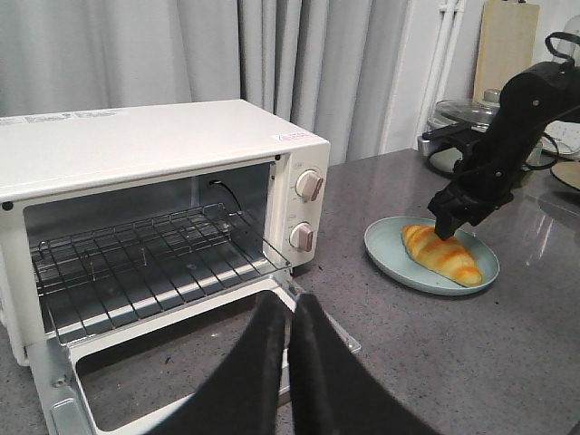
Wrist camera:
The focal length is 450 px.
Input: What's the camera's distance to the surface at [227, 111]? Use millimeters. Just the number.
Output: 595
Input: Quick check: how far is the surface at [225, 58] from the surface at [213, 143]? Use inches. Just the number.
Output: 13.0
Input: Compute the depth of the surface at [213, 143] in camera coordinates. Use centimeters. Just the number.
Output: 48.6
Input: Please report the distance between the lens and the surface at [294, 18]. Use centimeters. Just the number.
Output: 80.2
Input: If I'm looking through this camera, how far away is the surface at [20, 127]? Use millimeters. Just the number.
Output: 475
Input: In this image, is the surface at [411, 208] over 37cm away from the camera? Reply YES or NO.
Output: YES
